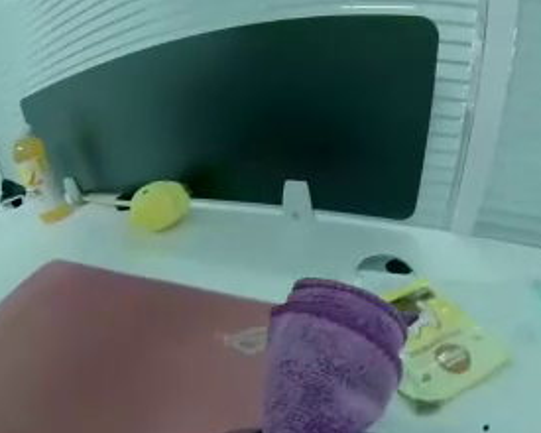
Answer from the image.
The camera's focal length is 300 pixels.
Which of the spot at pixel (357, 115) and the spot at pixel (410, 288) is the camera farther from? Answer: Ranking the spot at pixel (357, 115) and the spot at pixel (410, 288) by depth, the farther comes out as the spot at pixel (357, 115).
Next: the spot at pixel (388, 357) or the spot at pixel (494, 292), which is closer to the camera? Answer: Of the spot at pixel (388, 357) and the spot at pixel (494, 292), the lower depth value goes to the spot at pixel (388, 357).
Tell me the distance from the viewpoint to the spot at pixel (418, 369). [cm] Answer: The spot at pixel (418, 369) appears at a camera distance of 14.3 centimeters.
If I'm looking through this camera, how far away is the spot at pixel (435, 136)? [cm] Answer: The z-distance from the camera to the spot at pixel (435, 136) is 32.9 centimeters.
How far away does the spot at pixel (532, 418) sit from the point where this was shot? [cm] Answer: The estimated depth of the spot at pixel (532, 418) from the camera is 10.0 centimeters.
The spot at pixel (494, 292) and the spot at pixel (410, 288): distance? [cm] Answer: A string stretched from the spot at pixel (494, 292) to the spot at pixel (410, 288) would measure 7.7 centimeters.
